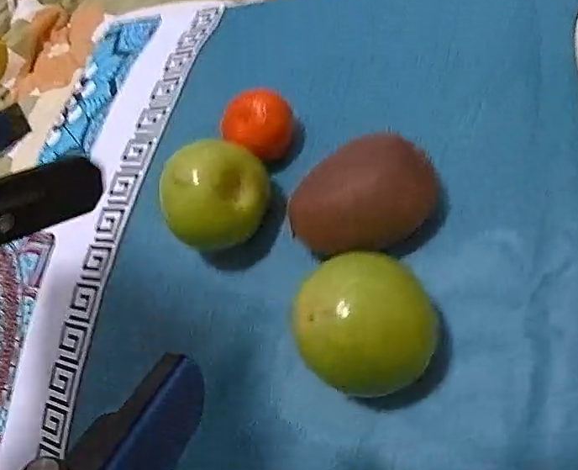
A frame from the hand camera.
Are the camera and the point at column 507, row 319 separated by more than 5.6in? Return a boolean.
true

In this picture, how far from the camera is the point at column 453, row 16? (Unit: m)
0.273m.

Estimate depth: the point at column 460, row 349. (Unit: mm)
Around 192mm.

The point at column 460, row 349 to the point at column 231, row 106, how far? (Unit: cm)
roughly 16.3cm

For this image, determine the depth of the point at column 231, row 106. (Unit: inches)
Roughly 10.3in.

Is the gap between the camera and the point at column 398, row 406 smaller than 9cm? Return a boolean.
false

